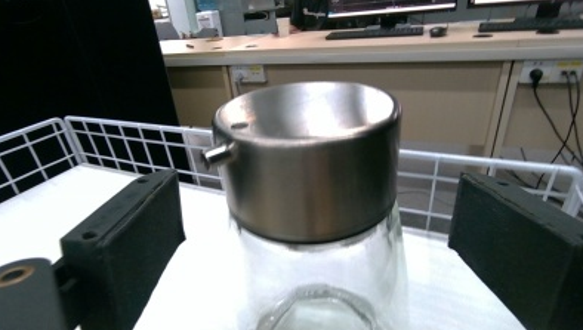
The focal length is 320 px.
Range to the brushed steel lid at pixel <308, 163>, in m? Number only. 0.071
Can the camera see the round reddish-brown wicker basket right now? No.
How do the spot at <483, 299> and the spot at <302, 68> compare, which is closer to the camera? spot at <483, 299>
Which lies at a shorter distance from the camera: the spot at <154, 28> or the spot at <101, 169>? spot at <101, 169>
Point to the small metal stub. <218, 154>
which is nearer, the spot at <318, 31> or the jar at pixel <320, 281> jar at pixel <320, 281>
